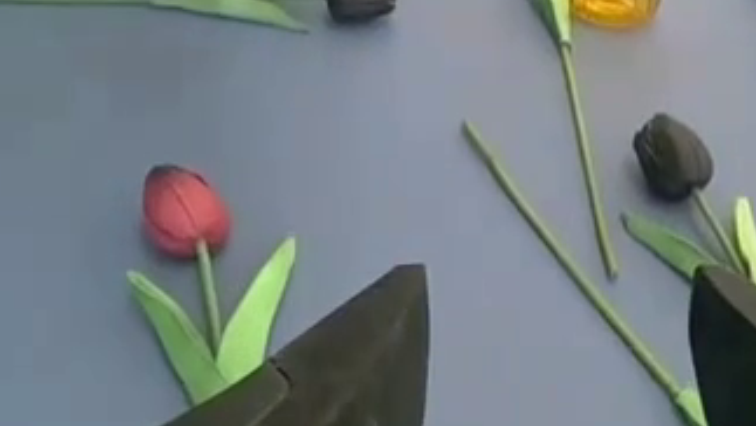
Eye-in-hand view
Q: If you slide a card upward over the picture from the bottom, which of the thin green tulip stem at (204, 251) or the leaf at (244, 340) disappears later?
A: The thin green tulip stem.
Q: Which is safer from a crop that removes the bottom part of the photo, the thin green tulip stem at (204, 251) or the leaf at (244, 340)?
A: The thin green tulip stem.
